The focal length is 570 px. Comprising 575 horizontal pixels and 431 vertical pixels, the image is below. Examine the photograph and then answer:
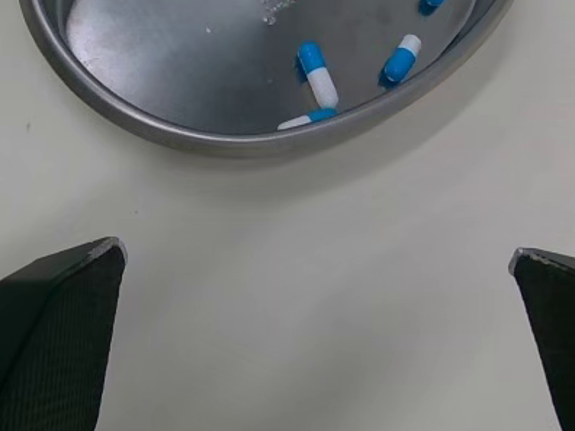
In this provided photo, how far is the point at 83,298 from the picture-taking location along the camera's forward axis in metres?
0.080

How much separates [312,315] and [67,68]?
0.338 feet

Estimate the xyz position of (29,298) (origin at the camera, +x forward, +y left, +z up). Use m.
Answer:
(0.069, 0.032, -0.010)

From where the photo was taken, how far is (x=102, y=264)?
0.299 ft

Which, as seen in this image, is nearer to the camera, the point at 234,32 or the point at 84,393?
the point at 84,393

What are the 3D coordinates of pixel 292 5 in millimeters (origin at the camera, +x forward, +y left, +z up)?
(206, -2, 76)

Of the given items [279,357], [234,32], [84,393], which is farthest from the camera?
[234,32]

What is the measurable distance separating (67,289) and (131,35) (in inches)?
5.32

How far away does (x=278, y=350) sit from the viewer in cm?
17.1

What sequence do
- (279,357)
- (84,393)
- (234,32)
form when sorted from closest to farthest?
(84,393), (279,357), (234,32)

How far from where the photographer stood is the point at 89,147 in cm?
17.8

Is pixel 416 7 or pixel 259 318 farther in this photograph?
pixel 416 7

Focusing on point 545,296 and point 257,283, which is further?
point 257,283

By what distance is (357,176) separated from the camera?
19.5 centimetres

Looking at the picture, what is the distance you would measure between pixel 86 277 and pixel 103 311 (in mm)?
10

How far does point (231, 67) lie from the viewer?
0.195 meters

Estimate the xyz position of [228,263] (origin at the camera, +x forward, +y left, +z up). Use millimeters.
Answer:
(177, 18, -15)

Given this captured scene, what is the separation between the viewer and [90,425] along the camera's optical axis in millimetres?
82

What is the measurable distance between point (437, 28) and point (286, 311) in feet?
0.387

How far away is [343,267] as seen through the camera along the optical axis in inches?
7.26

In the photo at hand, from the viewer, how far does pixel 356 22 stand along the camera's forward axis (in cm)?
21.0

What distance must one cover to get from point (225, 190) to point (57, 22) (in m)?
0.074
